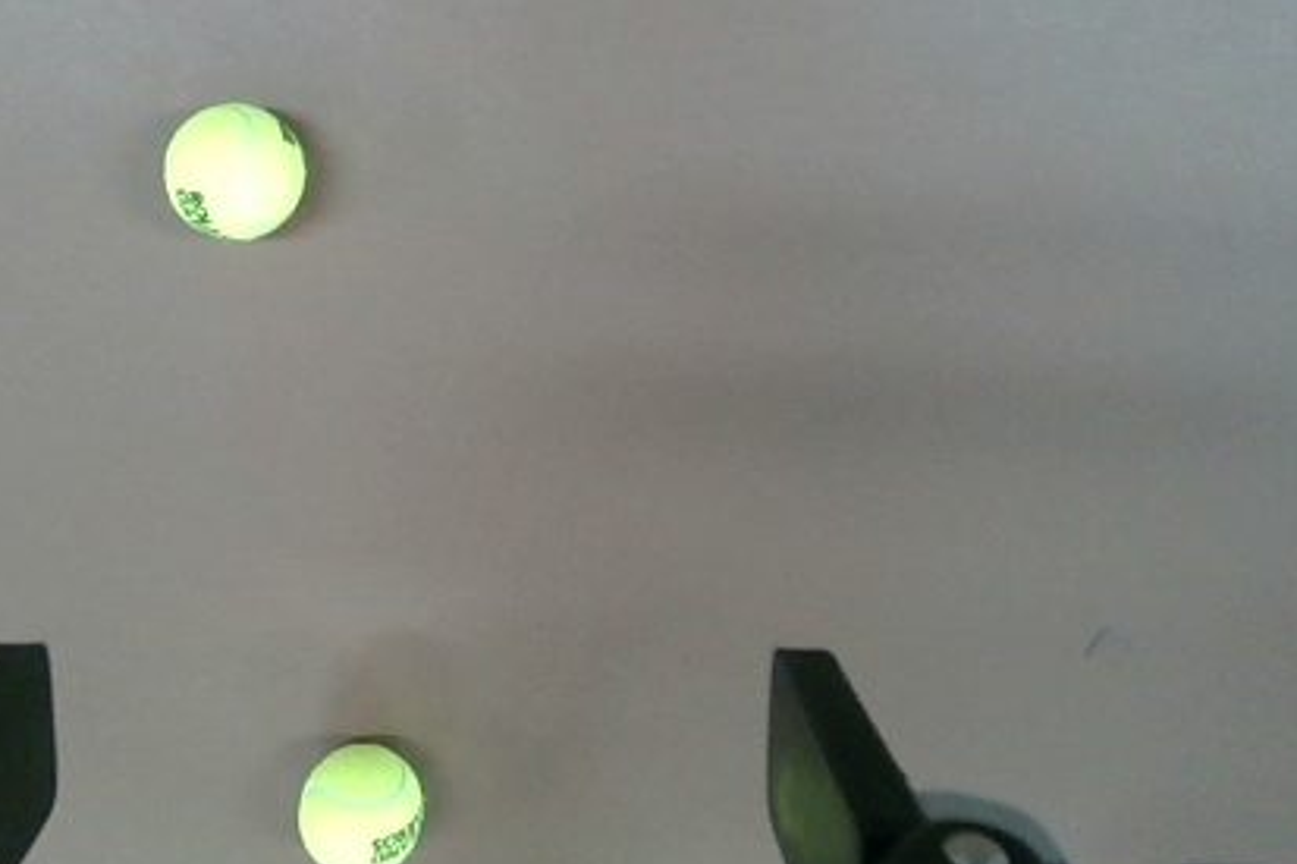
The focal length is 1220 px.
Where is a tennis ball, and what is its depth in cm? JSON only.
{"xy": [362, 812], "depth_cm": 65.0}
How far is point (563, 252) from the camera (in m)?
0.65
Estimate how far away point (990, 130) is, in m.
0.64
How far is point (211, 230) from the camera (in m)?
0.60
